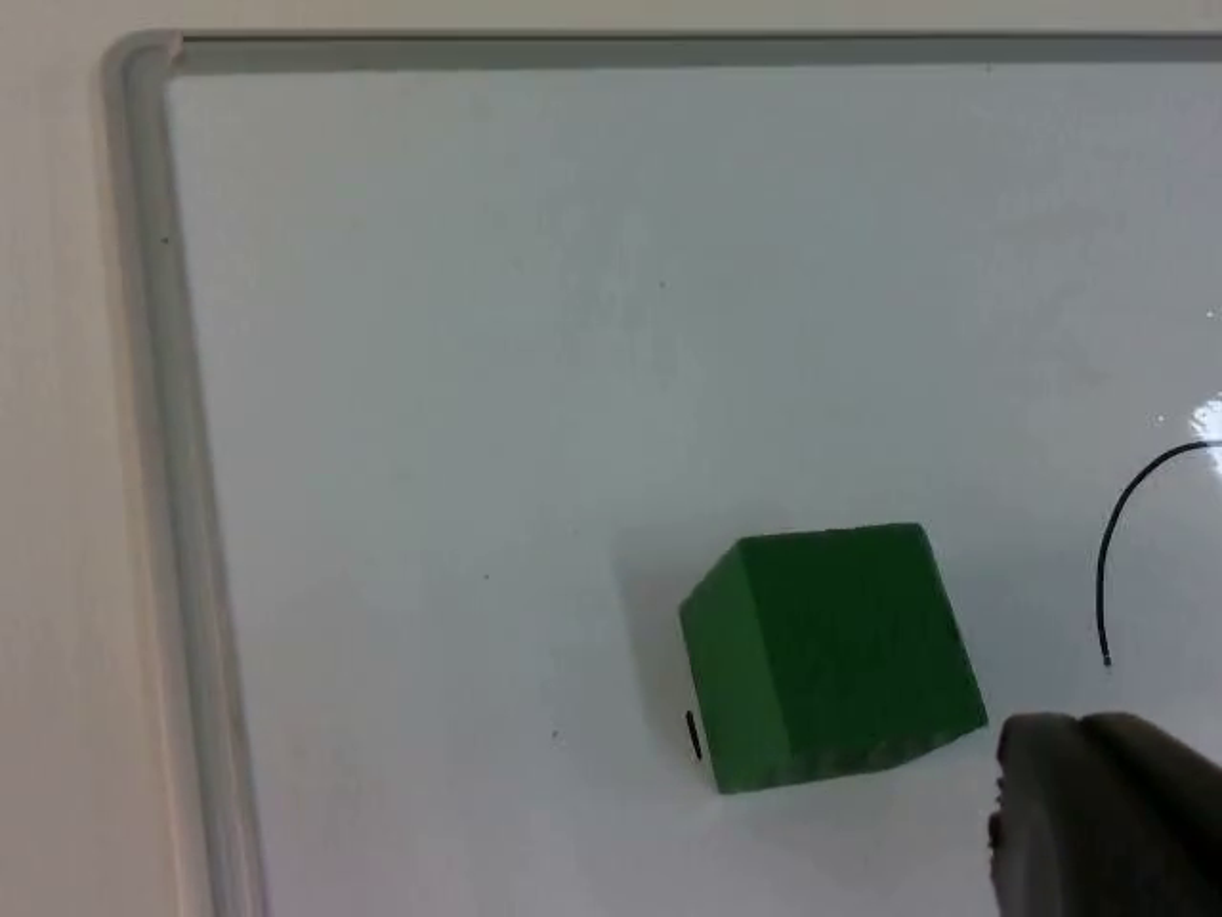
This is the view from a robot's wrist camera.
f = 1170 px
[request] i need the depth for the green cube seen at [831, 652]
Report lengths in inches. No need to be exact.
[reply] Maybe 10 in.
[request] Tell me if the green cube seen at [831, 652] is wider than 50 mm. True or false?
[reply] True
